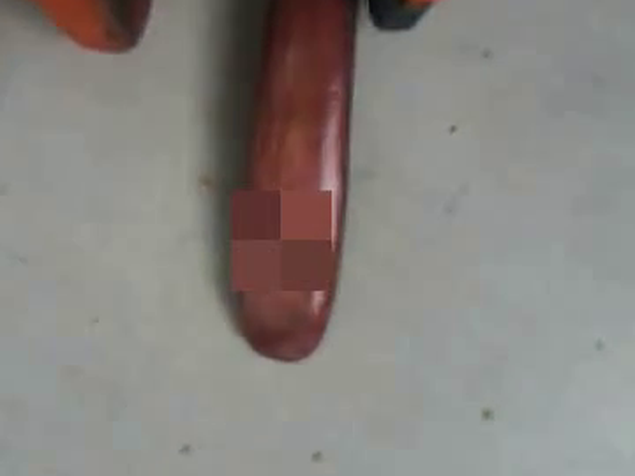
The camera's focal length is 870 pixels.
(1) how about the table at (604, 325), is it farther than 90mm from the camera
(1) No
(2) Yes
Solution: (2) Yes
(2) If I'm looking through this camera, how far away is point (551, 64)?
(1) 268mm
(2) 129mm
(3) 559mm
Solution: (2) 129mm
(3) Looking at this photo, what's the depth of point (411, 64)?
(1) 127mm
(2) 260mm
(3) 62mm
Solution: (1) 127mm
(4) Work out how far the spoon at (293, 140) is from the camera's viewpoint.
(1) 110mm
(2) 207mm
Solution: (1) 110mm
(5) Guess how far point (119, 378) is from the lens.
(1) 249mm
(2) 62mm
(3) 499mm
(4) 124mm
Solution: (4) 124mm
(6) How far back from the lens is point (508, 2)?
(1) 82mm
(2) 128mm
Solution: (2) 128mm
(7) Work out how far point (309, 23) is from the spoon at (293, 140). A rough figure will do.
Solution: 15mm
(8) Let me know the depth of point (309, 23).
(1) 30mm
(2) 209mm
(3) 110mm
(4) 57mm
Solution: (3) 110mm
